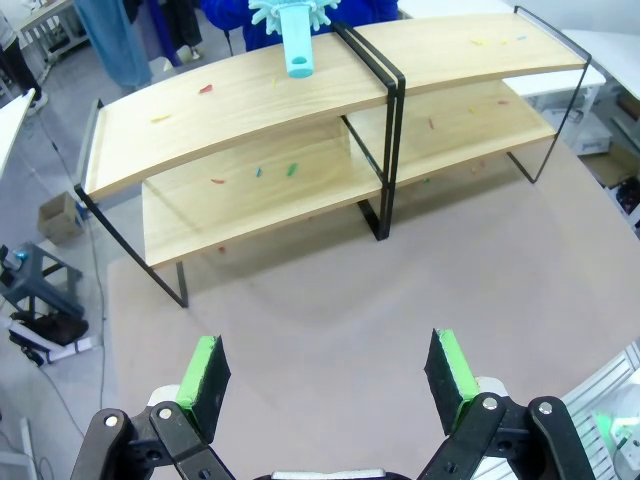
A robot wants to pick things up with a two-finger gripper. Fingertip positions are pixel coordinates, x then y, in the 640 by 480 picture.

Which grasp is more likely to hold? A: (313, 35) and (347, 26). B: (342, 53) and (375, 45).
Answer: B

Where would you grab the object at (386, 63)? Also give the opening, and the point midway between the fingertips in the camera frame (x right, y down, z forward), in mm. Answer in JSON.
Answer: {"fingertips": [[345, 60], [384, 51]], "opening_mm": 59, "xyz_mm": [61, -262, 453]}

